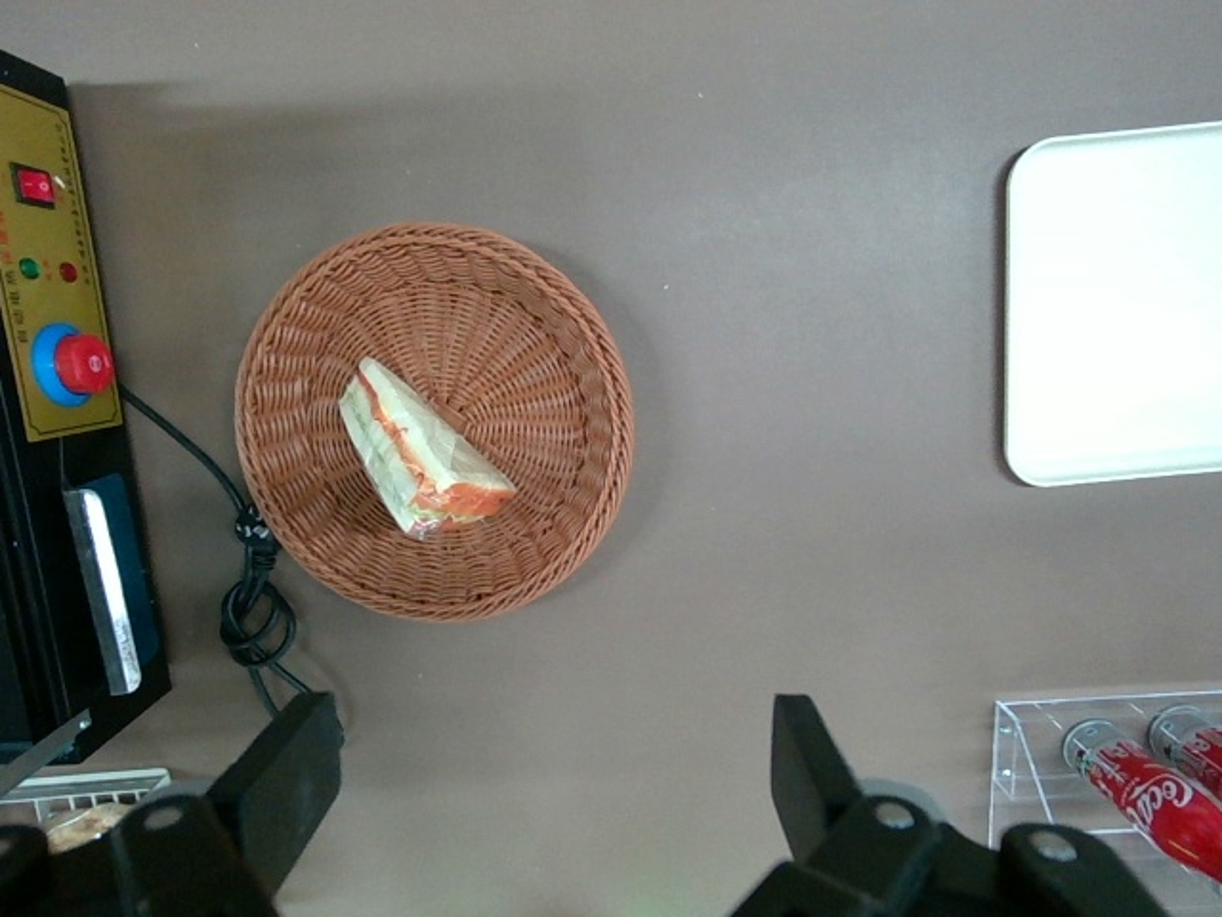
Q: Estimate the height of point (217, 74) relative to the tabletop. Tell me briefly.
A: Its height is 0 millimeters.
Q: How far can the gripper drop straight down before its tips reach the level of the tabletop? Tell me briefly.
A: I'd estimate 439 millimeters.
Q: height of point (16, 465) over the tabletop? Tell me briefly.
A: It's 123 millimeters up.
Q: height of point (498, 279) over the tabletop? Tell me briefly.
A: It's 32 millimeters up.
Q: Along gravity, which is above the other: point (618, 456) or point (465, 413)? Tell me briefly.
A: Point (618, 456) is higher.
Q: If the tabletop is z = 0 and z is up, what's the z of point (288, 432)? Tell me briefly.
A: It's 26 millimeters up.
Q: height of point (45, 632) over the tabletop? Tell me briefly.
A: Its height is 125 millimeters.
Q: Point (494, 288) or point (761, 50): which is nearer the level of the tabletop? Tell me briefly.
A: It's point (761, 50).
